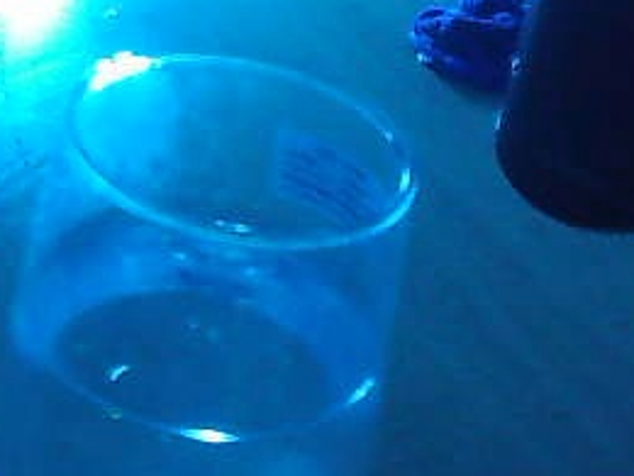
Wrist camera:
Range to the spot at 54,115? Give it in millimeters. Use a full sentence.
The z-distance from the camera to the spot at 54,115 is 580mm.

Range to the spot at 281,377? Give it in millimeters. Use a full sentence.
The z-distance from the camera to the spot at 281,377 is 173mm.

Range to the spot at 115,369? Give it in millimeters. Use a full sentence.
The z-distance from the camera to the spot at 115,369 is 172mm.

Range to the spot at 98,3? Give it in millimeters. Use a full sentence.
The z-distance from the camera to the spot at 98,3 is 694mm.

